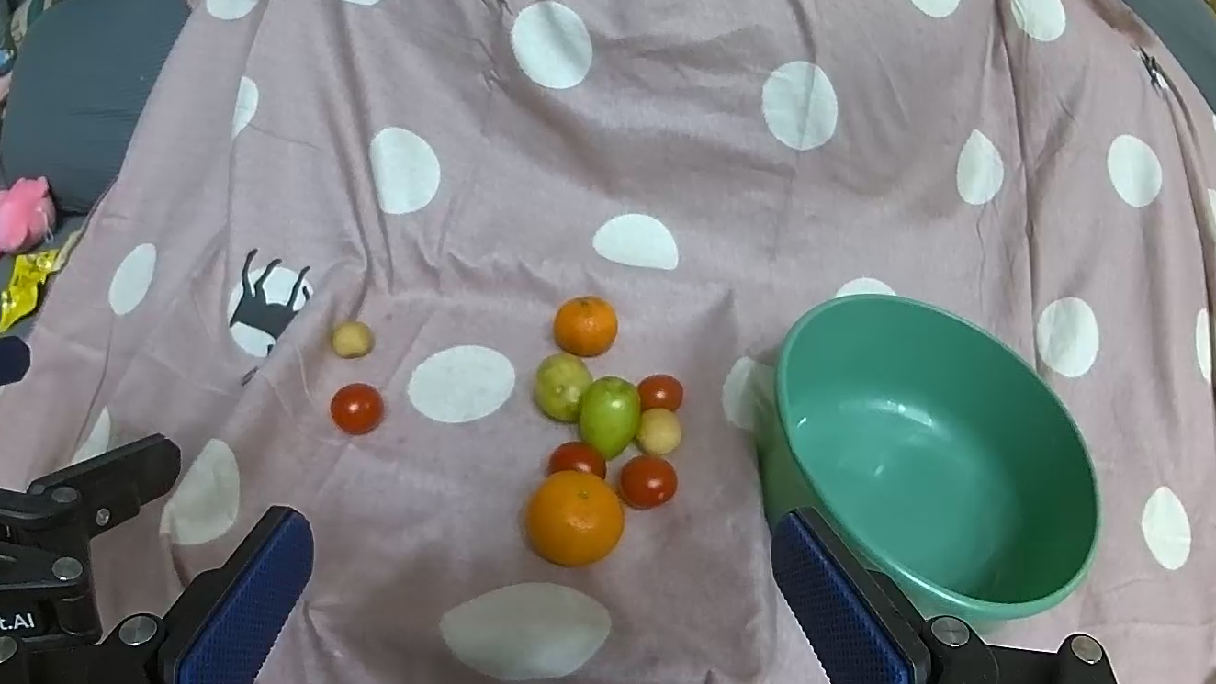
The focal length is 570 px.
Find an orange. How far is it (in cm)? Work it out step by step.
Location: (573, 516)
Endpoints: (525, 518), (624, 518)
Apparent span = 624 − 525 = 99 px
Physical span ≈ 4.5 cm
Depth = focal length × physical span / apparent span = 570 × 4.5 / 99 = 25.9 cm
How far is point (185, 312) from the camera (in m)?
0.368
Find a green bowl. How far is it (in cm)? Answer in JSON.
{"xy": [946, 463], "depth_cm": 29.0}
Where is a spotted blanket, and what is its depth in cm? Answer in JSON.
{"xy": [695, 85], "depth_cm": 38.6}
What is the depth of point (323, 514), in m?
0.275
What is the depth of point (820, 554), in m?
0.088
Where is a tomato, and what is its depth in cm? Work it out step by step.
Location: (645, 483)
Endpoints: (618, 482), (677, 482)
Apparent span = 677 − 618 = 59 px
Physical span ≈ 3.0 cm
Depth = focal length × physical span / apparent span = 570 × 3.0 / 59 = 29.0 cm
